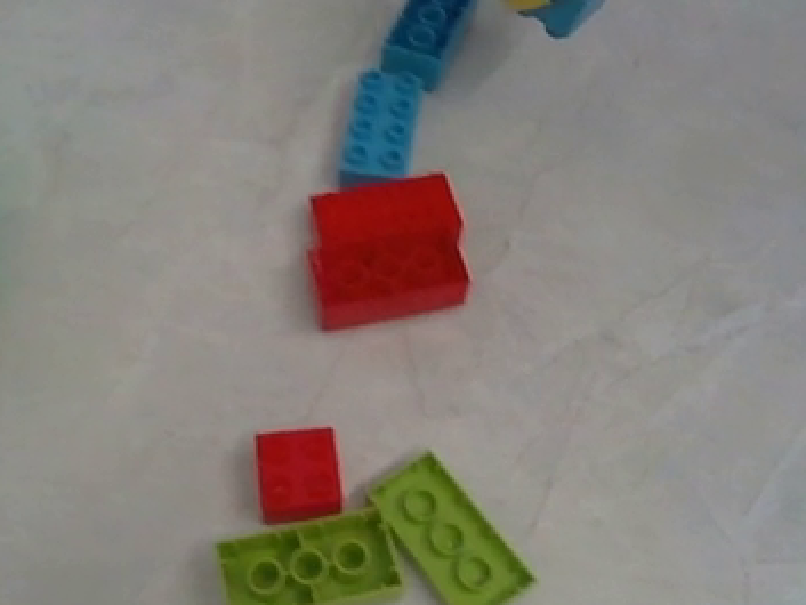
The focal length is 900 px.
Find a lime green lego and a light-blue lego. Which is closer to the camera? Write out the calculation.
Lime green lego: at (471, 567), depth ≈ 33.4 cm
Light-blue lego: at (389, 99), depth ≈ 43.0 cm
Comparison: 33.4 < 43.0
Closer: lime green lego
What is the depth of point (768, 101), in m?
0.445
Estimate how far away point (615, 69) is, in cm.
45.9
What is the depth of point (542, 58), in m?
0.465
